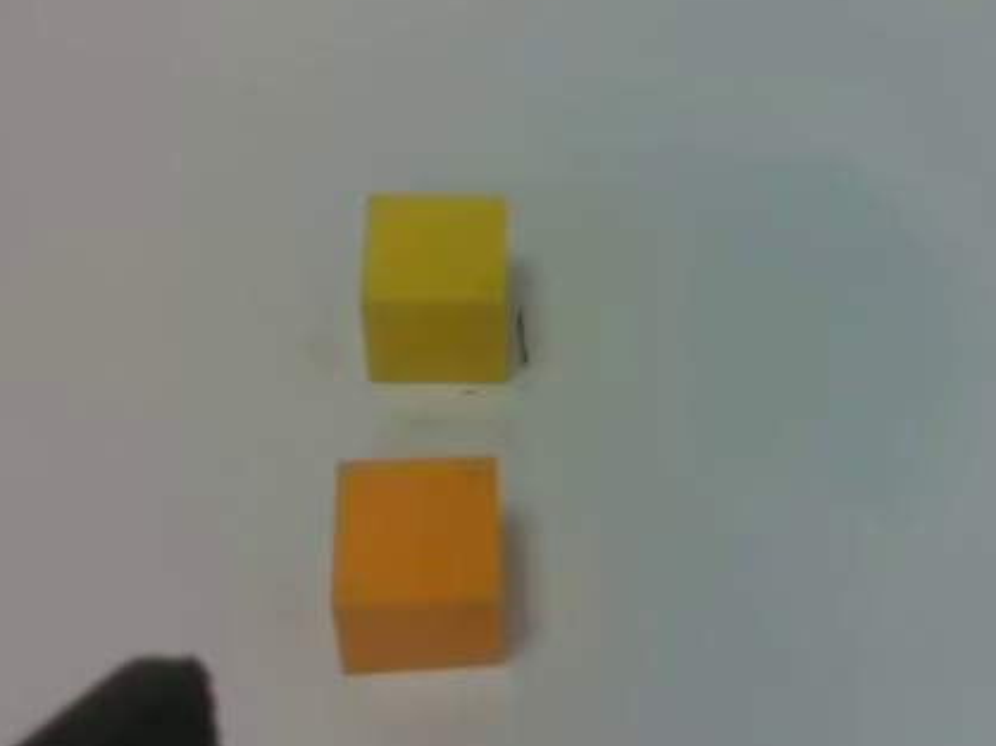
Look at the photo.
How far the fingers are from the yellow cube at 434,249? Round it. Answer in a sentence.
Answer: The straight-line distance between the gripper tips and the yellow cube at 434,249 is 0.31 metres.
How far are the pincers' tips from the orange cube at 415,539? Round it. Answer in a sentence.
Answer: The orange cube at 415,539 lies roughly 0.25 metres from the fingertips.
